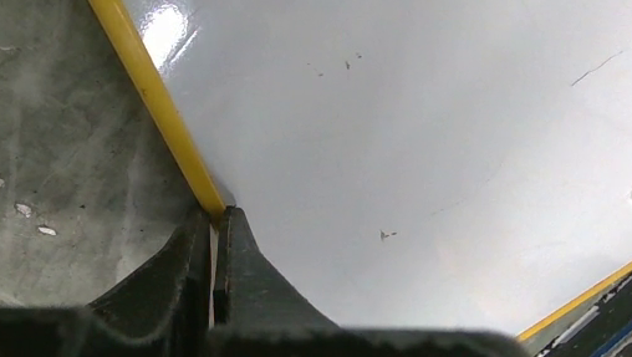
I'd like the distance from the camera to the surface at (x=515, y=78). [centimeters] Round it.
18

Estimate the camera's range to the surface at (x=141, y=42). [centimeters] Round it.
11

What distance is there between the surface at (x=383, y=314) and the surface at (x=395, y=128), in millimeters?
92

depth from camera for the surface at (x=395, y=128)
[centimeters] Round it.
17

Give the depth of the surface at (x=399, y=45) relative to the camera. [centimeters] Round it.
15

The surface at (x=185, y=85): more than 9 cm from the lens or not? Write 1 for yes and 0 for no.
1

